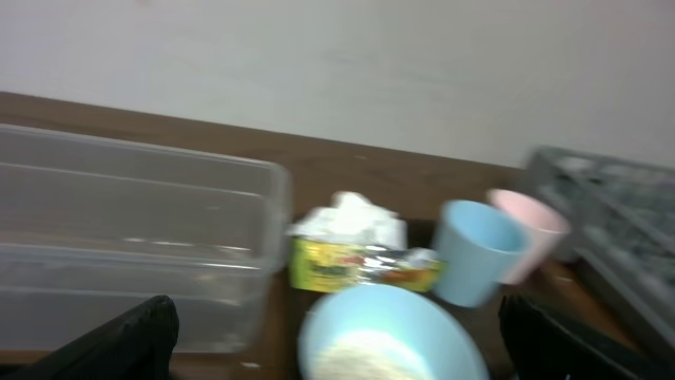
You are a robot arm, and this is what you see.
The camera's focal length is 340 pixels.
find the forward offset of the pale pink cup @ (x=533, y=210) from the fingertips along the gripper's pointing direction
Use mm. ~259 mm
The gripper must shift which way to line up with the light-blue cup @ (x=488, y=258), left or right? right
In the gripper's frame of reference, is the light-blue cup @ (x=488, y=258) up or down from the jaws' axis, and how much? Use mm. 104 mm down
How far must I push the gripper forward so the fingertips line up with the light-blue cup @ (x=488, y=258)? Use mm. ~161 mm
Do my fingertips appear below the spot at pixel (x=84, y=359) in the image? no
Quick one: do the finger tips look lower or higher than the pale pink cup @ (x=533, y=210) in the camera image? lower
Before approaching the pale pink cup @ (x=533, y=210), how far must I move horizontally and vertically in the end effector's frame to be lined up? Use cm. 21.4 cm to the right, 11.4 cm down
